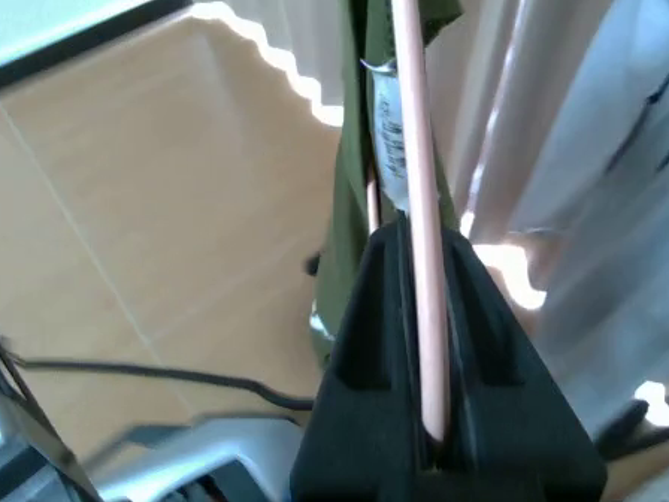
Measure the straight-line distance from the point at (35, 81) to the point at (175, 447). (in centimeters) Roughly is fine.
Approximately 135 cm.
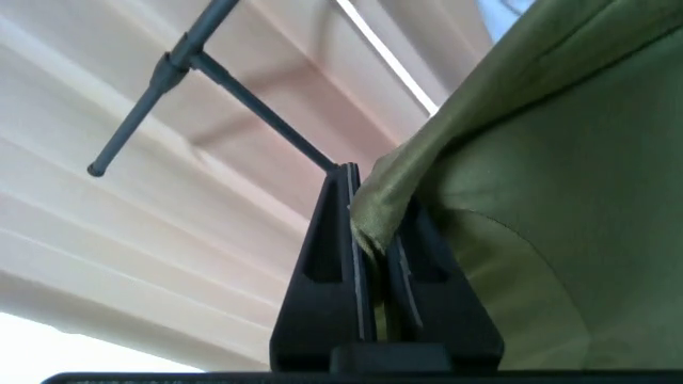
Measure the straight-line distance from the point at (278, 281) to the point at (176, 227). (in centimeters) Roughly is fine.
Approximately 36 cm.
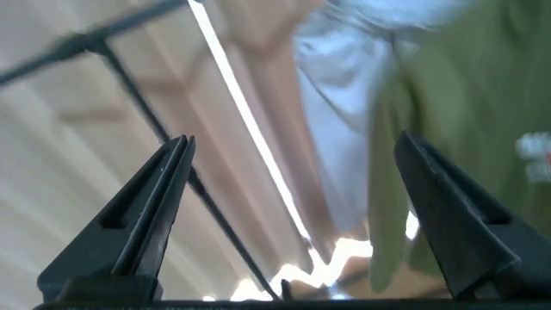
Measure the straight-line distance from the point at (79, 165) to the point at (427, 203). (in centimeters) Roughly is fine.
Approximately 84 cm.
